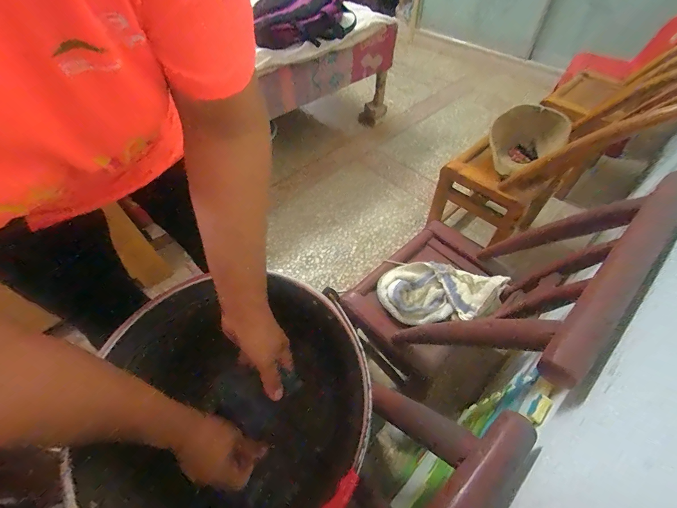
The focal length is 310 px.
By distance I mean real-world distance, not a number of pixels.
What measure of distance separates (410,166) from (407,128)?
0.878 ft

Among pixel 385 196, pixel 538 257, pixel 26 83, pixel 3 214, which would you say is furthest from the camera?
pixel 385 196

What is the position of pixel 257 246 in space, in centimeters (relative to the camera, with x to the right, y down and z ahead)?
(-9.5, -0.9, 36.1)

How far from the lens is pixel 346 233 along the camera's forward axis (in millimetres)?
1207

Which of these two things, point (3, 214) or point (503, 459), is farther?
point (503, 459)

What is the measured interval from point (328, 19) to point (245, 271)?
112.3cm

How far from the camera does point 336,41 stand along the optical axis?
3.587 feet

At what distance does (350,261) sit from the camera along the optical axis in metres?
1.16

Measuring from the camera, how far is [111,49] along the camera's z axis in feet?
0.61

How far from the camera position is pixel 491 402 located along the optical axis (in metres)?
0.55

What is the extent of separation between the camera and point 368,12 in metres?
1.16

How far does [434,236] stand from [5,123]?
2.598ft

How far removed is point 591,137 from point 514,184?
0.638 feet

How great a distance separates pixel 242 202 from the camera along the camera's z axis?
1.119ft

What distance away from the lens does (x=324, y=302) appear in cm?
41.9

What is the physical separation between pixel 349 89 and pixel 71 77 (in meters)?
1.87

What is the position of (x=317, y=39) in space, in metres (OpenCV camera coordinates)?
(-0.073, -0.745, 1.060)

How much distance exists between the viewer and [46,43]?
167mm

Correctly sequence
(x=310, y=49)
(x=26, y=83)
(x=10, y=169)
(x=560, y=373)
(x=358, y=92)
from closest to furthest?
(x=26, y=83) → (x=10, y=169) → (x=560, y=373) → (x=310, y=49) → (x=358, y=92)

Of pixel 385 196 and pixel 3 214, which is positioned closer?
pixel 3 214

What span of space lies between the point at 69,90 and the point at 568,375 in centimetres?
46.0

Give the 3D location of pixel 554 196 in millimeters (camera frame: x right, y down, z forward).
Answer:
(924, -248, 1308)

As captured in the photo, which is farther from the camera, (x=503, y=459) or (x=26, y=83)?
(x=503, y=459)
